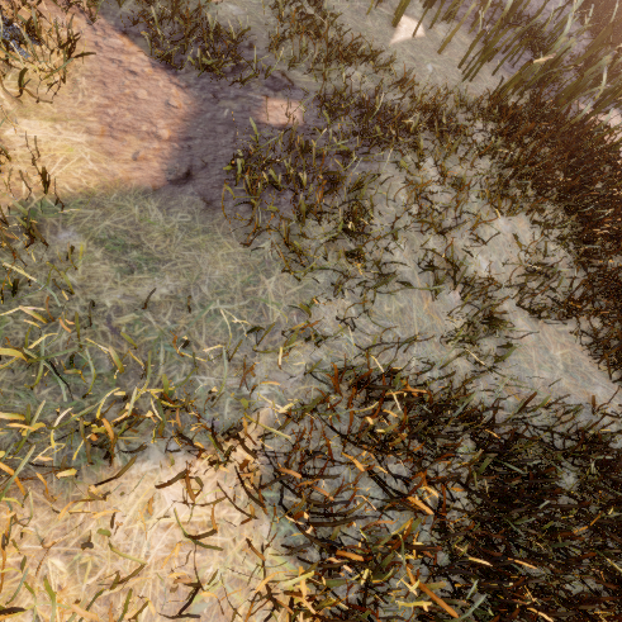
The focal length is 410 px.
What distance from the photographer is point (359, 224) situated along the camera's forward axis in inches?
170

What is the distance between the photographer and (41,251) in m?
3.08

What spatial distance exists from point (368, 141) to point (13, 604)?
5588mm

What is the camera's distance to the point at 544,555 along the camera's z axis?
3802 millimetres

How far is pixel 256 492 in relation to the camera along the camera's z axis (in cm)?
259

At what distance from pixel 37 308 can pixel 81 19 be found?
4.22 m

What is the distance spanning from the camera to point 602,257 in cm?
685

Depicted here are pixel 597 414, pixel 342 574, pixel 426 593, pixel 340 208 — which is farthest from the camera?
pixel 597 414

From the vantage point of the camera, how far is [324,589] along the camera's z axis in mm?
2671

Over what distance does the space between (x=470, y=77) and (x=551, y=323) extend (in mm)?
4740

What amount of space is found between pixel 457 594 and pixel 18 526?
111 inches

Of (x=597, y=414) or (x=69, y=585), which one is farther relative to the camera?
(x=597, y=414)

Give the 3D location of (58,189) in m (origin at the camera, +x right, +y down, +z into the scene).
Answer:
(-2.22, -1.07, 3.46)

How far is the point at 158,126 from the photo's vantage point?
432 centimetres

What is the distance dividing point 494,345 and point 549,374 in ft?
3.92

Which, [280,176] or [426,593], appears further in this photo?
[280,176]

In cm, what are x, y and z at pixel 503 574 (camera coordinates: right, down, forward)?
(164, 226, 356)

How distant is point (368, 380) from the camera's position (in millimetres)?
3534

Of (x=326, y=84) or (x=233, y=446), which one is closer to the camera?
(x=233, y=446)

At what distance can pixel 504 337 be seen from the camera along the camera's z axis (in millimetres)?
5174

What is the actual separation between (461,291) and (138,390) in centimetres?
382

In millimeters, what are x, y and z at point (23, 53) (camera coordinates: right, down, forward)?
(-3104, -2770, 4220)

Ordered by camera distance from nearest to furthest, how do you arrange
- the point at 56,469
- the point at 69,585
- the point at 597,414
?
the point at 69,585, the point at 56,469, the point at 597,414
